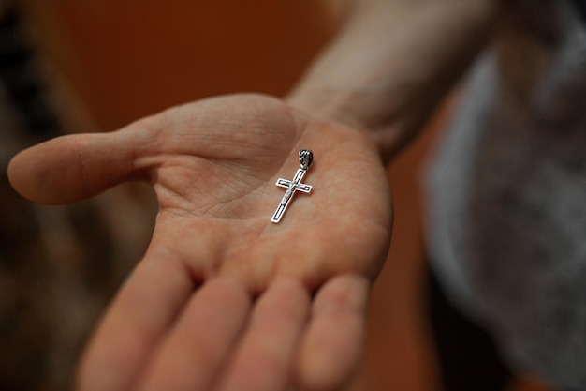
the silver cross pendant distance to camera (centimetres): 28.1
